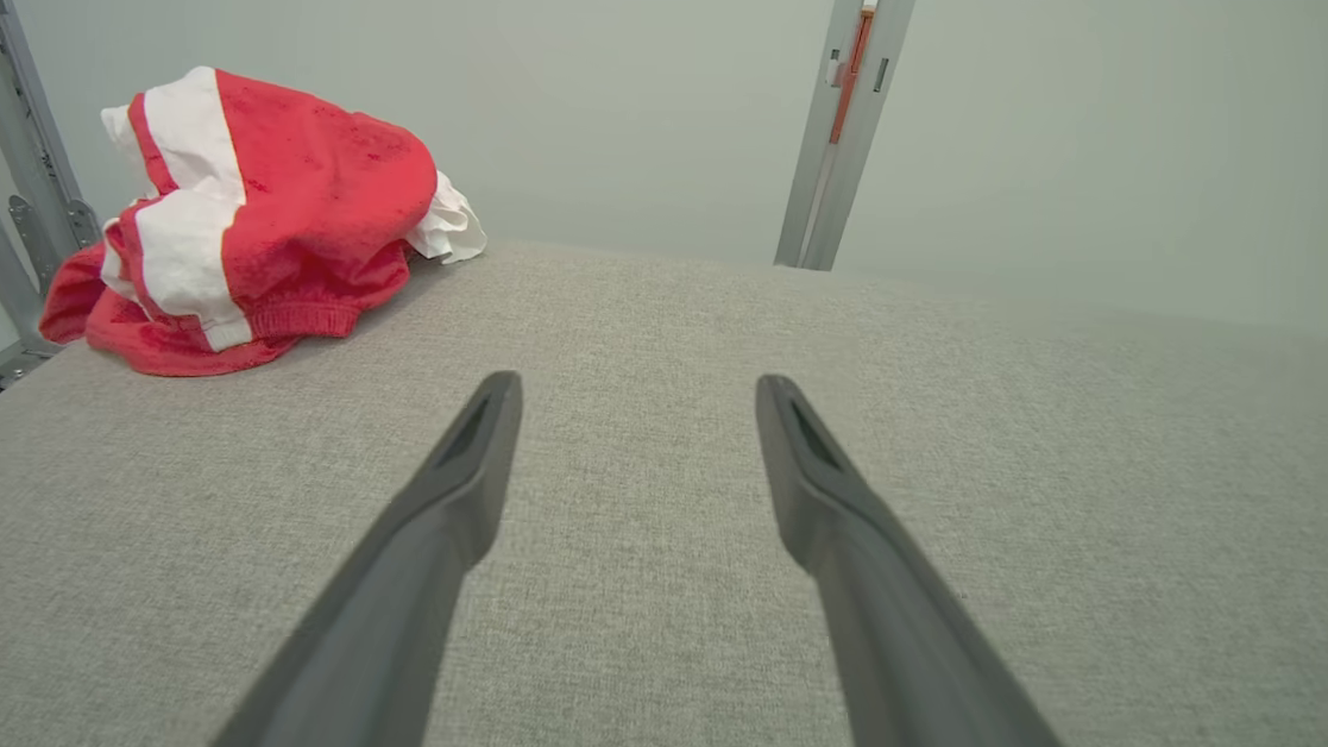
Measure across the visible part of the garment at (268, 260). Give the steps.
Physical span ~ 15.9 cm
Endpoints: (236, 369), (317, 99)
Span in the image = sqrt((317 - 236)**2 + (369 - 99)**2) = 282 px
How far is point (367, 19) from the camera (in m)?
0.66
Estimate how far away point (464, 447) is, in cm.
8.8
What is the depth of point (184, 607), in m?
0.19
